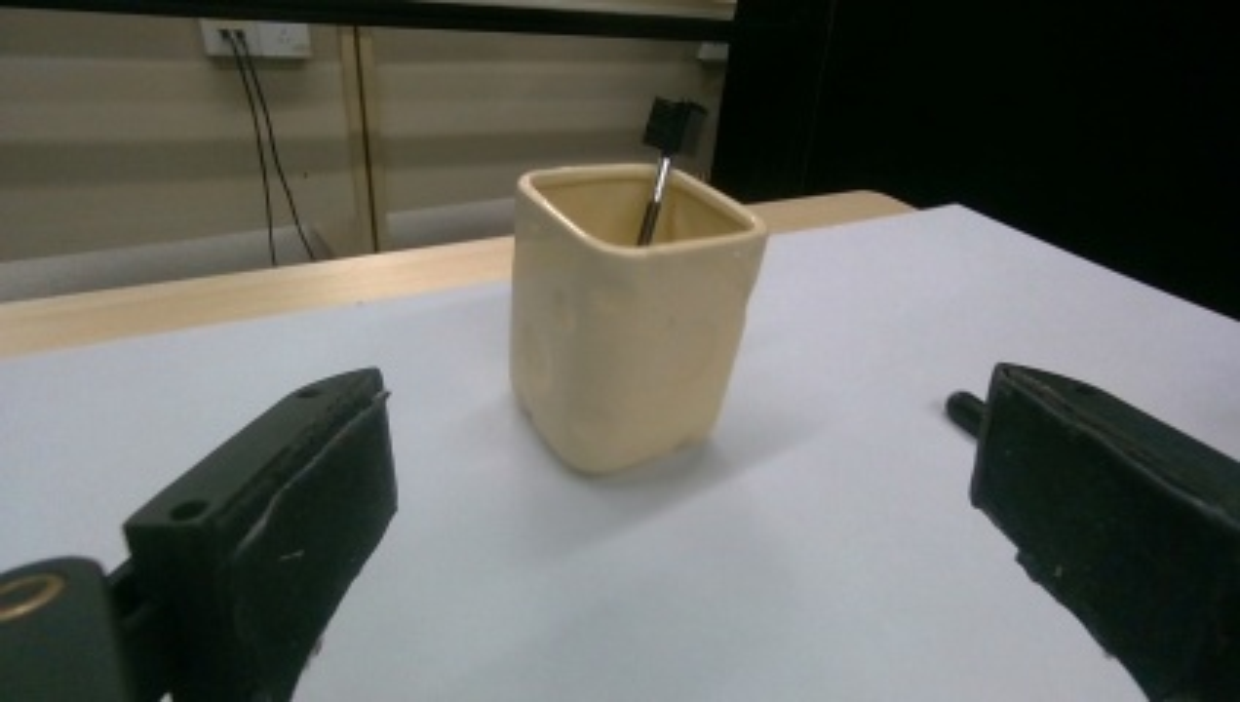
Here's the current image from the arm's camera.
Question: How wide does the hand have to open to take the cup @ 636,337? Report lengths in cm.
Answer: 9.5

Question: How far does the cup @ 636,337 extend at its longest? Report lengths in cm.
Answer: 13.4

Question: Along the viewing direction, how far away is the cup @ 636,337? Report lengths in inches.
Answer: 9.0

